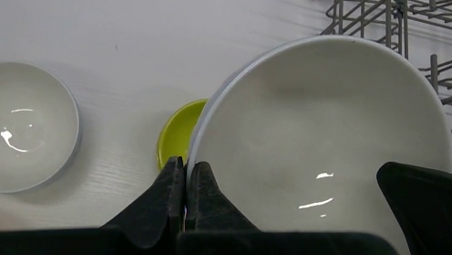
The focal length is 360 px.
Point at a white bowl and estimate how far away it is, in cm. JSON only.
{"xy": [6, 122], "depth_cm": 37.3}
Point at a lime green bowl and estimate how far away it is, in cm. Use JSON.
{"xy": [177, 132], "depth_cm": 39.0}
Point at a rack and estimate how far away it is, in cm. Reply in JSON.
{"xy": [389, 15], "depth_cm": 34.1}
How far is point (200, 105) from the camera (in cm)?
38.4
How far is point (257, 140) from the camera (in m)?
0.19
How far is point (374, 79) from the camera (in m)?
0.16
